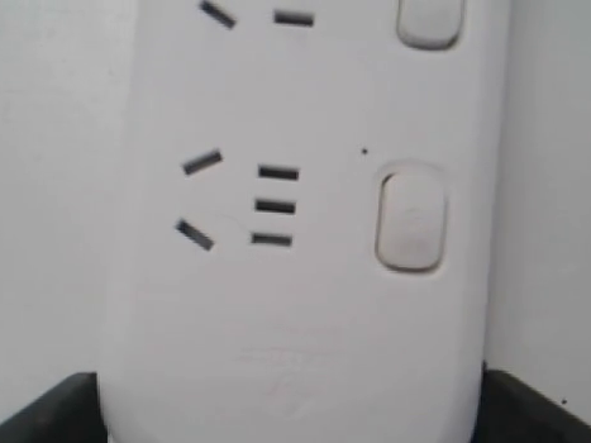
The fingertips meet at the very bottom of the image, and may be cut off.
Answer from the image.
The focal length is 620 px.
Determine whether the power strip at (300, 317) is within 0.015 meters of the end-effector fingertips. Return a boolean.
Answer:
false
